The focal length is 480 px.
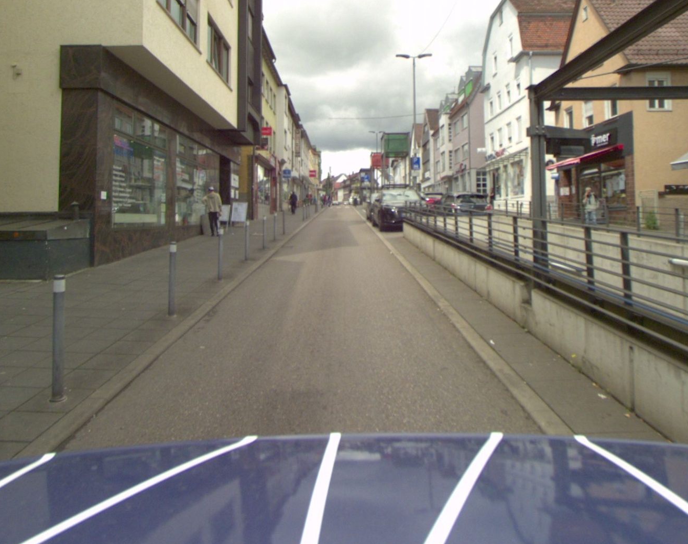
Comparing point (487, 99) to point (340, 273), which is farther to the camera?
point (487, 99)

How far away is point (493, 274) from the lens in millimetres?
6043

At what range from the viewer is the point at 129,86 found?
10174 mm

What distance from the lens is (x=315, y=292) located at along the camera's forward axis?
26.8 feet

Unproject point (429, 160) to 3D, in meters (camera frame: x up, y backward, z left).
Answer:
(16.06, -67.34, -12.36)

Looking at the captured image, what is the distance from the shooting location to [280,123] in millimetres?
34832

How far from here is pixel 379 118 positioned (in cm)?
4487

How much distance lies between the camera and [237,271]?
10.3 meters

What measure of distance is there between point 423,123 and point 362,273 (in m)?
64.4

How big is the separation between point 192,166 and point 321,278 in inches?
316

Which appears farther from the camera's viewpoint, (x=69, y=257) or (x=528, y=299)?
(x=69, y=257)

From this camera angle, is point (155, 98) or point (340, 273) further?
point (155, 98)

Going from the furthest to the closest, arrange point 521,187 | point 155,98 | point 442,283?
point 521,187, point 155,98, point 442,283

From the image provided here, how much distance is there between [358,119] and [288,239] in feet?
103

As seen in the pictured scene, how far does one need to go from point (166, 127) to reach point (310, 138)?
53.9 m

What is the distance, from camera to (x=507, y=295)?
220 inches

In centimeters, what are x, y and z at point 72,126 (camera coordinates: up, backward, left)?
(283, -894, 533)

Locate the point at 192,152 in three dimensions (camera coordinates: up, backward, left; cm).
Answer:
(405, -1568, 516)

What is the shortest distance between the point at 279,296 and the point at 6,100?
6750 millimetres

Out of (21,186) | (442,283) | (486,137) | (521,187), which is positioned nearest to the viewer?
(442,283)

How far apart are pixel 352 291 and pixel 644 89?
59.3 ft

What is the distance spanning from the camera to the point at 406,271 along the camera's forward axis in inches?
389

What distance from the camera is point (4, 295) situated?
754 centimetres
